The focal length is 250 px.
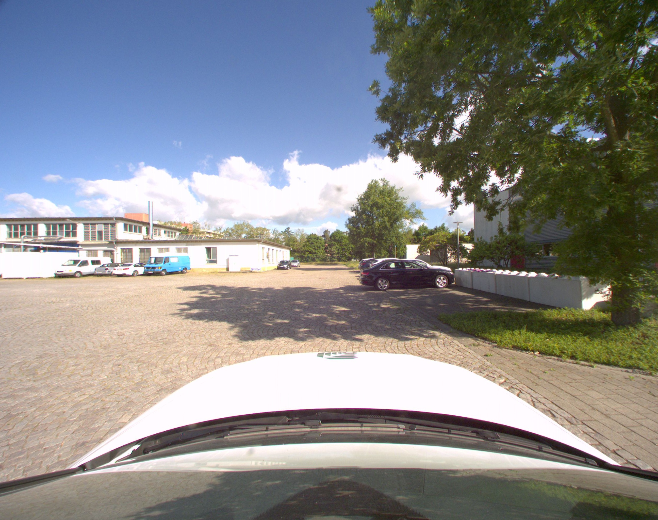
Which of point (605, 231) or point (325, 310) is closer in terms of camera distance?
point (605, 231)

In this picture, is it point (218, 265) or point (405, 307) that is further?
point (218, 265)

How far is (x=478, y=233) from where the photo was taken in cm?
2950

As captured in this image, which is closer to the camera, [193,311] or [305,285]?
[193,311]

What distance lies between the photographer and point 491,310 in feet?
20.2

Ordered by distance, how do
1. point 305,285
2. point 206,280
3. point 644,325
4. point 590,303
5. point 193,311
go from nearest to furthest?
point 644,325
point 590,303
point 193,311
point 305,285
point 206,280

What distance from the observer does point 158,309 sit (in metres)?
8.98

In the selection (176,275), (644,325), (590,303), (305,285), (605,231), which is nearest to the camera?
(605,231)

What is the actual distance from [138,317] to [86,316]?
191cm

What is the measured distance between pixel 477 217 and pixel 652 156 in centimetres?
2989

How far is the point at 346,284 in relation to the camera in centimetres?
1592

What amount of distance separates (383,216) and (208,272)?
933 inches

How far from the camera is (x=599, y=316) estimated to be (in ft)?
15.9

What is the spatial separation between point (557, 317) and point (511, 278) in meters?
3.75

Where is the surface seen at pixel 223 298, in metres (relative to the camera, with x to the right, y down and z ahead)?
(-5.34, 1.91, 11.96)

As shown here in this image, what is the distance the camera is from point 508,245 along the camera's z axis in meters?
17.5

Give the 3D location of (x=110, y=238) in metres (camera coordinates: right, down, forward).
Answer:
(-29.60, -2.63, 32.70)

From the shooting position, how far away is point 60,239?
1277 inches

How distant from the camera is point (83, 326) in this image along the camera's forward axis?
6574mm

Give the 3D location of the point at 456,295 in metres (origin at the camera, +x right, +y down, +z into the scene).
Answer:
(4.72, 1.42, 9.48)

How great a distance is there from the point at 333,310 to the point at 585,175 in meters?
6.24

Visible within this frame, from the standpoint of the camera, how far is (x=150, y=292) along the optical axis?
13.8 meters

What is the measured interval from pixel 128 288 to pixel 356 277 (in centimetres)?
1574
